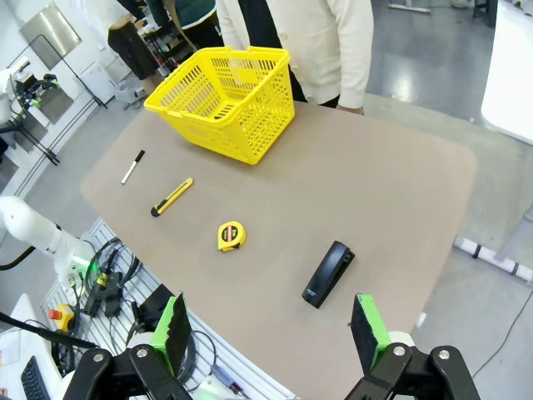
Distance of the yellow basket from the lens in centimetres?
90.8cm.

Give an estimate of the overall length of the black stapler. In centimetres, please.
11.1cm.

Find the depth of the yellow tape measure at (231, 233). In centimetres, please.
63.2cm.

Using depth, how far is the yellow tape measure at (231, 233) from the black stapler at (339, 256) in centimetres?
24.2cm.

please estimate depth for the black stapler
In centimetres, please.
48.9cm.

